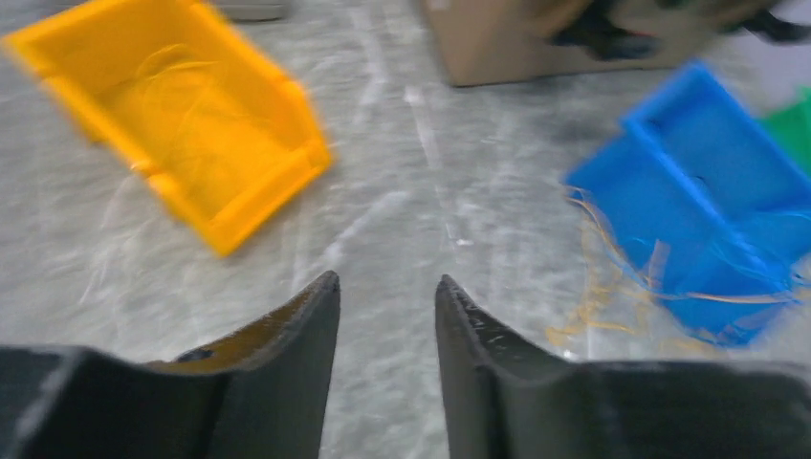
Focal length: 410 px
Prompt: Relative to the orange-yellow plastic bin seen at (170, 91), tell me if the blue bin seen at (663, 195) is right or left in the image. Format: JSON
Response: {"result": "right"}

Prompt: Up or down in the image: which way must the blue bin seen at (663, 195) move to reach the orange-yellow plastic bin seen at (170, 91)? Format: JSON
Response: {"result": "up"}

